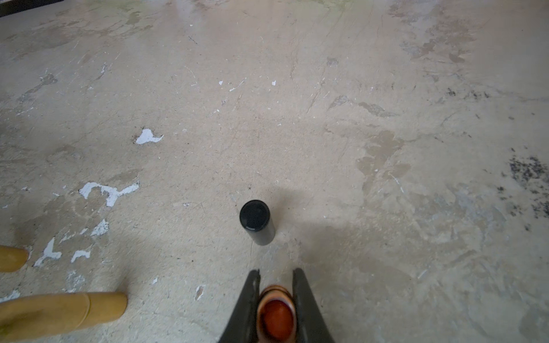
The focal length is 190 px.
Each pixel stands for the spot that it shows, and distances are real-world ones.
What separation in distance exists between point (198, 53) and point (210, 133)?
0.504 ft

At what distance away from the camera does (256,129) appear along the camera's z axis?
216mm

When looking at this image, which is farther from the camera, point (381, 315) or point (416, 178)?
point (416, 178)

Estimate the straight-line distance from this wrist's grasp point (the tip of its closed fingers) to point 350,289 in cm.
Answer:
7.8

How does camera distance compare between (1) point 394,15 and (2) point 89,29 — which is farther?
(2) point 89,29

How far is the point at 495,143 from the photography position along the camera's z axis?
0.613ft

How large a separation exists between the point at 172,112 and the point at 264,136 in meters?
0.123

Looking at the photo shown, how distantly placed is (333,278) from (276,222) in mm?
59

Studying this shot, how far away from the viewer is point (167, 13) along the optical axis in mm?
362

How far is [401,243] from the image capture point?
0.499 feet

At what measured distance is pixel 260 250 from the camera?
15.7cm

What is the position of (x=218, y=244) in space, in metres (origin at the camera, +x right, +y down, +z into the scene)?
(-0.046, 0.058, 0.162)

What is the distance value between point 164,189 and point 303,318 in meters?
0.174

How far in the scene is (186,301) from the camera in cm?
14.4

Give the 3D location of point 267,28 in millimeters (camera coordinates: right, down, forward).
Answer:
(-9, -217, 314)

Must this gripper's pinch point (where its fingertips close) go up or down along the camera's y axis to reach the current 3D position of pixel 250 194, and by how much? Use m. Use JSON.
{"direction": "up", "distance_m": 0.030}

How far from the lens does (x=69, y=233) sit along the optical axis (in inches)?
6.93

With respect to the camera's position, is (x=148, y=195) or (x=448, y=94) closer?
(x=148, y=195)

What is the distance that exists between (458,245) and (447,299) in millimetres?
40

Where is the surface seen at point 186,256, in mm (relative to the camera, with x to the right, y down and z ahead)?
(-72, 66, 159)

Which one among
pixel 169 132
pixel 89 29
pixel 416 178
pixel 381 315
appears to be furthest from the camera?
pixel 89 29

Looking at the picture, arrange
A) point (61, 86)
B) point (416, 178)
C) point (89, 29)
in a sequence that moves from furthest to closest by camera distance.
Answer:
point (89, 29) > point (61, 86) > point (416, 178)

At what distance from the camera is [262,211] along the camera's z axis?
12.3cm

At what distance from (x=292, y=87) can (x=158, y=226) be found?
0.207 metres

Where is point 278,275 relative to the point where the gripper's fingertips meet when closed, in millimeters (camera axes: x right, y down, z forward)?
(3, 24, 52)

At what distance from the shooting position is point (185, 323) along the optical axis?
0.138 meters

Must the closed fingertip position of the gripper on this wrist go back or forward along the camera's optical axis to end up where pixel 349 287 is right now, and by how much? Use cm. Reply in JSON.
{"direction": "forward", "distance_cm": 4.6}
